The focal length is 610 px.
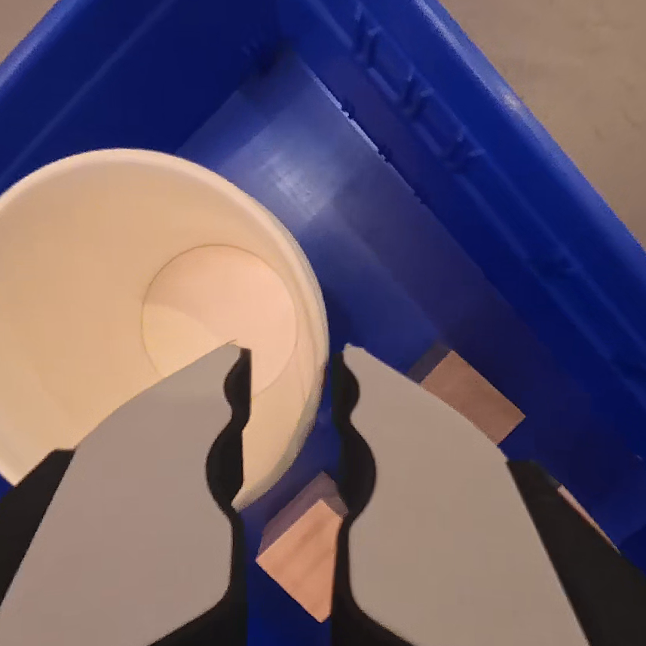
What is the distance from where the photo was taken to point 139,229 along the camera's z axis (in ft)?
0.517

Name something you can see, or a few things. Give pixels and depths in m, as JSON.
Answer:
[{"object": "upright white paper cup", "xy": [120, 302], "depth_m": 0.172}, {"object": "blue plastic bin", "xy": [74, 44], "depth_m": 0.180}, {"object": "bright blue bin", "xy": [168, 52], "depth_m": 0.213}]

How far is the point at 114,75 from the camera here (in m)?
0.201

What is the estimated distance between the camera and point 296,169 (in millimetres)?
270

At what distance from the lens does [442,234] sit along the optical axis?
268 millimetres

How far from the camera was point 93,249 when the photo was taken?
156 millimetres

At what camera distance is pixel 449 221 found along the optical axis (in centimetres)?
25.9
